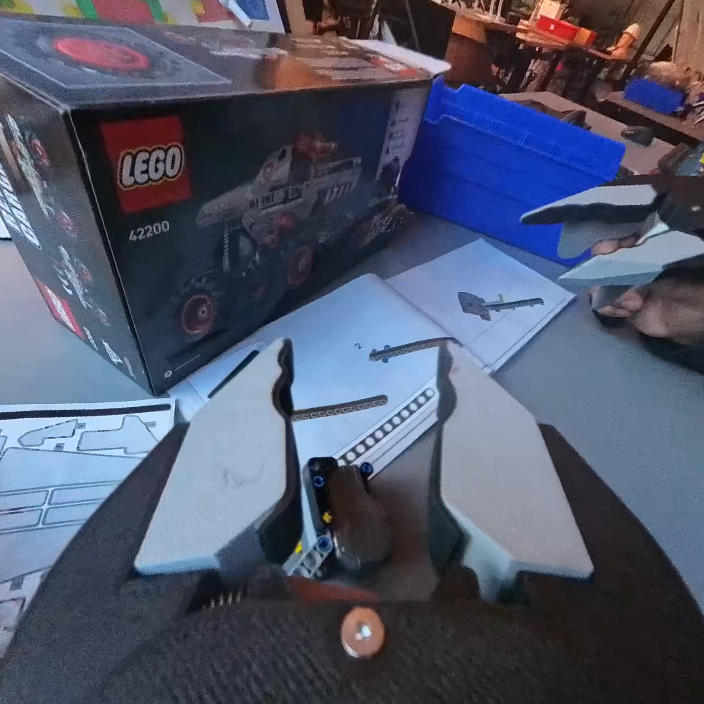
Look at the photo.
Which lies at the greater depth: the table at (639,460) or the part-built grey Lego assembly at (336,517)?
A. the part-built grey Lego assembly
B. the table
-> B. the table
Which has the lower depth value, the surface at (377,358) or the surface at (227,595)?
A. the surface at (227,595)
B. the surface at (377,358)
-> A. the surface at (227,595)
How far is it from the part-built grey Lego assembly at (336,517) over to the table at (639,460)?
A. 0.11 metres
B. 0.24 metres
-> B. 0.24 metres
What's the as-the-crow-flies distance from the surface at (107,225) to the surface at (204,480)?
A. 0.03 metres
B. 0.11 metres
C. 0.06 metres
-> B. 0.11 metres
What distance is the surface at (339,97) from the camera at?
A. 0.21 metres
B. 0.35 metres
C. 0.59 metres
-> A. 0.21 metres
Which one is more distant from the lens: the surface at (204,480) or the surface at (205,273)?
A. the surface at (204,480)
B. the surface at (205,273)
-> B. the surface at (205,273)
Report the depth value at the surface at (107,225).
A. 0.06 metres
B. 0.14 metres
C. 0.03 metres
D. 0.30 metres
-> B. 0.14 metres
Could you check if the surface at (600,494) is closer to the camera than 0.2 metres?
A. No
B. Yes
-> B. Yes
